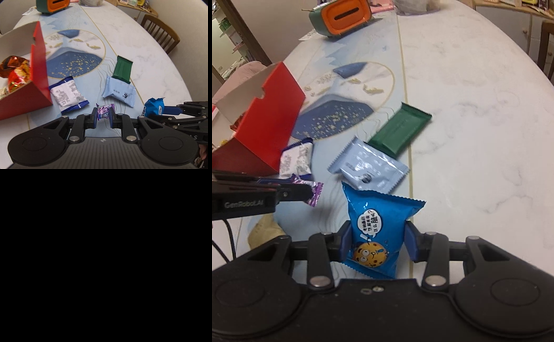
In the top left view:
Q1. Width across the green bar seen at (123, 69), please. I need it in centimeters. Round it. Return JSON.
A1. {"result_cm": 5}

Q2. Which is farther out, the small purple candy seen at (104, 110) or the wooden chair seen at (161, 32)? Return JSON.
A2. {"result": "wooden chair"}

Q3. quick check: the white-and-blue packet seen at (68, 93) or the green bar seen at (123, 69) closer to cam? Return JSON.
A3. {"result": "white-and-blue packet"}

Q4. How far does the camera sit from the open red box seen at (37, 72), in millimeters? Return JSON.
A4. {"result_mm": 136}

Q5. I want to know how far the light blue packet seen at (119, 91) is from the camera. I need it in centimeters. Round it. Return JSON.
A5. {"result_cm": 22}

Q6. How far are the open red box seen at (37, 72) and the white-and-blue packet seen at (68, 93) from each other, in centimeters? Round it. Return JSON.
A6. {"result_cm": 8}

